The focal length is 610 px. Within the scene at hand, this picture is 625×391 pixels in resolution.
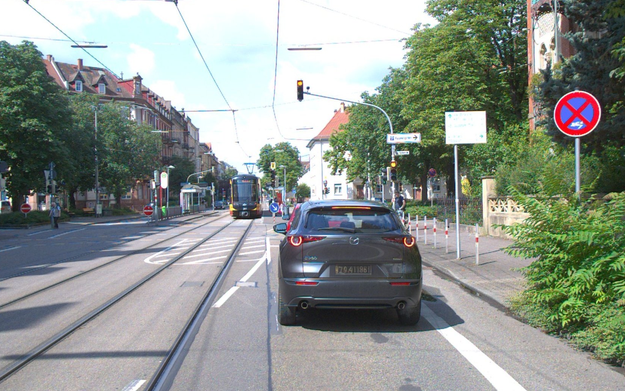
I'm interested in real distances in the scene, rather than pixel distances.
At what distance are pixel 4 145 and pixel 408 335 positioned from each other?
4491 cm

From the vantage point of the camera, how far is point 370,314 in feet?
26.3

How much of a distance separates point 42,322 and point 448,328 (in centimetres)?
519

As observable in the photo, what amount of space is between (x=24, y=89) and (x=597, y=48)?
142 feet

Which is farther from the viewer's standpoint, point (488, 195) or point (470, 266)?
point (488, 195)

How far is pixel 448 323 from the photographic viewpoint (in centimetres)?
782

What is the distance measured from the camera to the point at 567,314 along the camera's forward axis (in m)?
7.01

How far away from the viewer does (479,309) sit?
8.89 m

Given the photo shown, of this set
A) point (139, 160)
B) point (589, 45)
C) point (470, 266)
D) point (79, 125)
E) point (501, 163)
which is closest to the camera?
point (589, 45)

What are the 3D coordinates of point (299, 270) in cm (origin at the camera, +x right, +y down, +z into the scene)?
(-14, 83, 702)

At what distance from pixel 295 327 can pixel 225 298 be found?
104 inches

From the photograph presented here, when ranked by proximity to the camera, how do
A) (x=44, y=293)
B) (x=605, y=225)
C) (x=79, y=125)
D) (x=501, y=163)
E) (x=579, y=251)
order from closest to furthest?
(x=605, y=225), (x=579, y=251), (x=44, y=293), (x=501, y=163), (x=79, y=125)

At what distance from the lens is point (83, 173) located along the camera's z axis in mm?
63798

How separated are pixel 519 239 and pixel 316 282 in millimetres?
2692

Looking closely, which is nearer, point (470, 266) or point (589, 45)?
point (589, 45)

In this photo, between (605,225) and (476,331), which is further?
(476,331)

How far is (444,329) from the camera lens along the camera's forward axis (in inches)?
295

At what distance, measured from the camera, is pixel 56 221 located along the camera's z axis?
40.0 m

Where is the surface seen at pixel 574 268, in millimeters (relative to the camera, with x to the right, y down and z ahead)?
(3120, 822, 7195)

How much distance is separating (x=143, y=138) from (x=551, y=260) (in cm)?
6603

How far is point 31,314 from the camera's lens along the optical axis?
28.0ft

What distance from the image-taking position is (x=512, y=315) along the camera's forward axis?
8703mm

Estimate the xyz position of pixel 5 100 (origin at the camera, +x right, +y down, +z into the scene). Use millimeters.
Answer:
(-22426, -6578, 44811)
